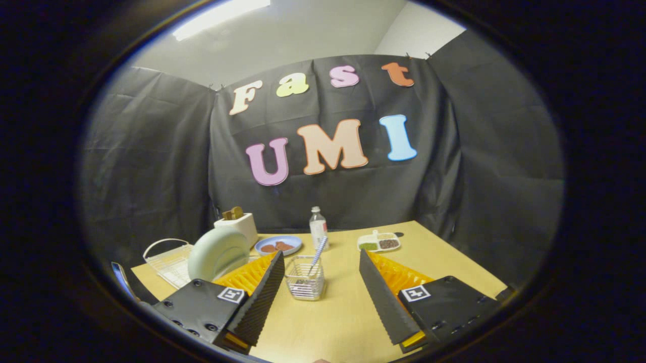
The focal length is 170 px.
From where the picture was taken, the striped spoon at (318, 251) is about 36.7 centimetres away.
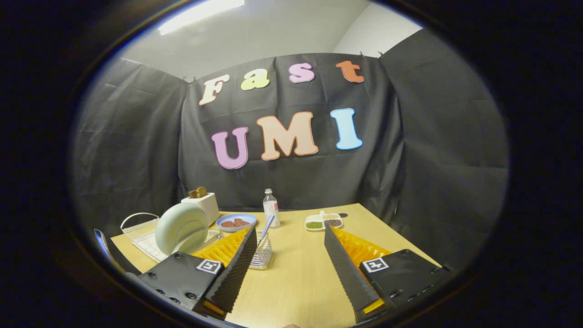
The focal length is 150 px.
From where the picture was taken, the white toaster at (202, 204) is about 58.9 centimetres away.
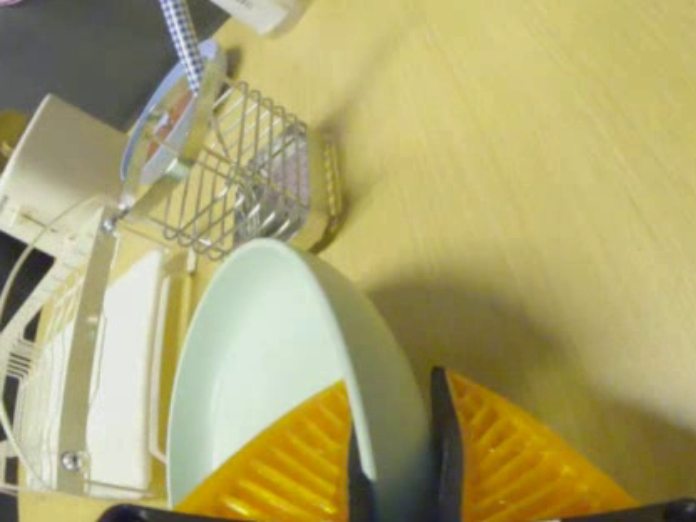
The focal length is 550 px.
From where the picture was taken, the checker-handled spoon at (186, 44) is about 27.2 centimetres away.
